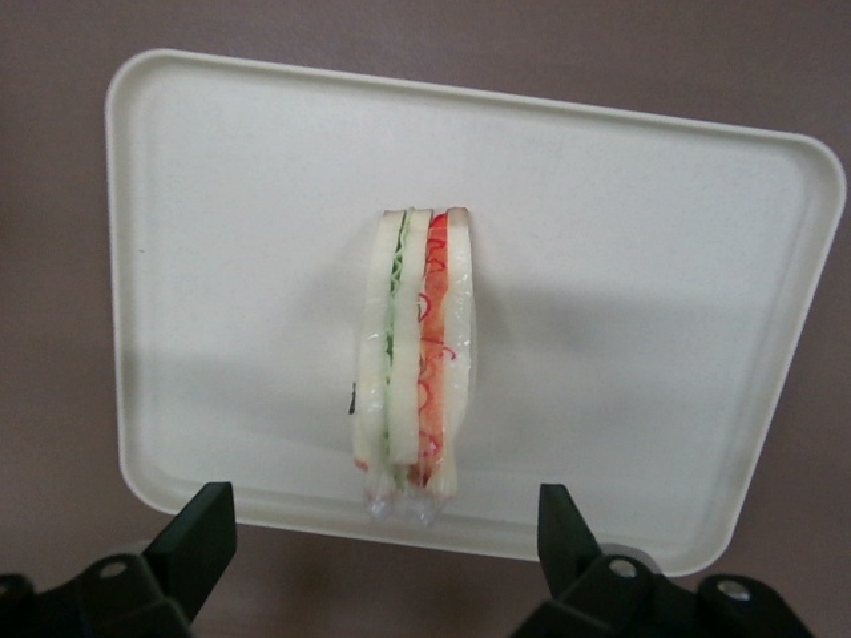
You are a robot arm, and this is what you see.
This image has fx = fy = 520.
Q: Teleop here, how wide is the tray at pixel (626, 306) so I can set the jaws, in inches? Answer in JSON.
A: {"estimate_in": 10.6}
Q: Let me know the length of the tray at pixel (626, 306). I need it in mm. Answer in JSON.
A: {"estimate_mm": 381}
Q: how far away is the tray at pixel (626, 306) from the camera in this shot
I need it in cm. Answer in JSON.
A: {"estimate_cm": 28.4}
